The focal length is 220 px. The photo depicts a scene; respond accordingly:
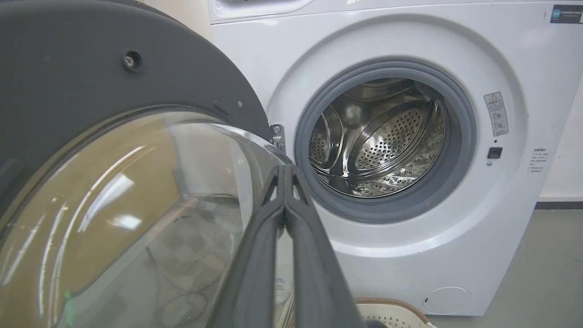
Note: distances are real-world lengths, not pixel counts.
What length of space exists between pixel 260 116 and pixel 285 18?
16.5 centimetres

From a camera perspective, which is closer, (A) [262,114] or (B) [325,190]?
(A) [262,114]

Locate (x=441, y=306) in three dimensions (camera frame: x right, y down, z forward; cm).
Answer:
(39.0, 37.8, 54.9)

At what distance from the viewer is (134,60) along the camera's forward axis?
0.556 feet

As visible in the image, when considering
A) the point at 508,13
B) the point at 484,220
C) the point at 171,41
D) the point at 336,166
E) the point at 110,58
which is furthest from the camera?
the point at 336,166

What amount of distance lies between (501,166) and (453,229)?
0.523ft

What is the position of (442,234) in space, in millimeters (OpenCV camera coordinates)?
(333, 164, 475)

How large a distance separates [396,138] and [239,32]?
57.1 centimetres

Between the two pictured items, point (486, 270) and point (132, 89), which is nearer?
point (132, 89)

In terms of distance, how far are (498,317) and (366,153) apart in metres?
0.584

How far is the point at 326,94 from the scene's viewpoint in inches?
15.63

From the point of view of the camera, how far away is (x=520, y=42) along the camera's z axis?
31.2 cm

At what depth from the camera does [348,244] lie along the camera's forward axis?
0.526 meters

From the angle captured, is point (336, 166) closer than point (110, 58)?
No

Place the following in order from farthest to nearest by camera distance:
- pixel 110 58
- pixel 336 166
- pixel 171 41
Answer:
1. pixel 336 166
2. pixel 171 41
3. pixel 110 58

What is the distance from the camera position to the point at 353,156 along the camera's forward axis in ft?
2.693

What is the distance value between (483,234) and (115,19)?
0.660 metres

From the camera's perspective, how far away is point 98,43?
14.4cm

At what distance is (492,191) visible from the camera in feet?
1.394

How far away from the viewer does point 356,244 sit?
1.713 feet

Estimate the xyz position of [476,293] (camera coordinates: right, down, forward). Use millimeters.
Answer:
(456, 327, 516)

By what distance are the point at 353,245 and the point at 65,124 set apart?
538mm

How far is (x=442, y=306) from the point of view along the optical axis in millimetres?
550
